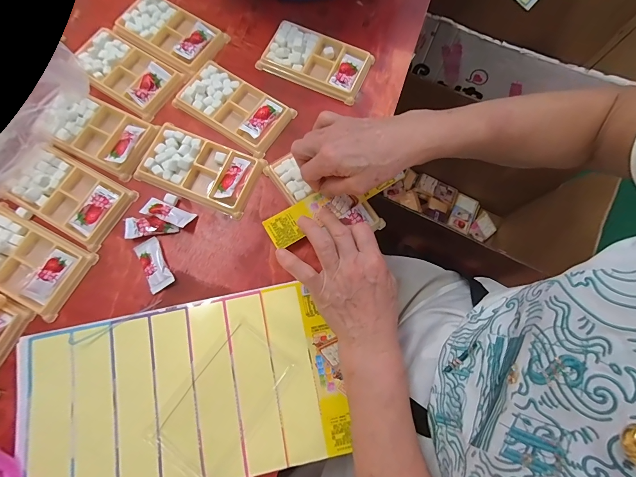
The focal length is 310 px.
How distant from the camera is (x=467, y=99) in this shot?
70.2 cm

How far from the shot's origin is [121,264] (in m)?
0.35

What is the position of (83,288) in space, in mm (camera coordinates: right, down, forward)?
(-257, 55, 342)

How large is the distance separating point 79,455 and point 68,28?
1.720ft

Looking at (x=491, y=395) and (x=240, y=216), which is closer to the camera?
(x=491, y=395)

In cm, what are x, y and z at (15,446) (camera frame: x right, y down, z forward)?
(-29.1, 20.0, 30.0)

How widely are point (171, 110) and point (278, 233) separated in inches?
8.76

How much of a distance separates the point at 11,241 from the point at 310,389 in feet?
1.20

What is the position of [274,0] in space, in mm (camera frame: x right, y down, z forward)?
(-61, -332, 435)

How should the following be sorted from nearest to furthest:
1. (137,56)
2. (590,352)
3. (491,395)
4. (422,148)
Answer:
(590,352), (491,395), (422,148), (137,56)

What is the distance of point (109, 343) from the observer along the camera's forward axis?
328mm

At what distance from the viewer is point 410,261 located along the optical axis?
50.4 centimetres

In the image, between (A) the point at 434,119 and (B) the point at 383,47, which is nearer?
(A) the point at 434,119

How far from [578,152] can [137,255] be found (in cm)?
46.6

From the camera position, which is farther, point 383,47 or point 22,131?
point 383,47

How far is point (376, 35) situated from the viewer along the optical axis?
0.44m

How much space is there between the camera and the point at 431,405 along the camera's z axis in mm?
283

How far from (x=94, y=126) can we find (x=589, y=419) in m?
0.53

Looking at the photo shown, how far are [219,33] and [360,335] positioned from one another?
0.42 meters

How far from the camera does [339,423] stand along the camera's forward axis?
313 mm

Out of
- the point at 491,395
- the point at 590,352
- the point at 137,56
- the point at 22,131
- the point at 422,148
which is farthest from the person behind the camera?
the point at 137,56

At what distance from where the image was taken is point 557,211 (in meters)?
0.75

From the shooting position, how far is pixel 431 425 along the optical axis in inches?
11.00
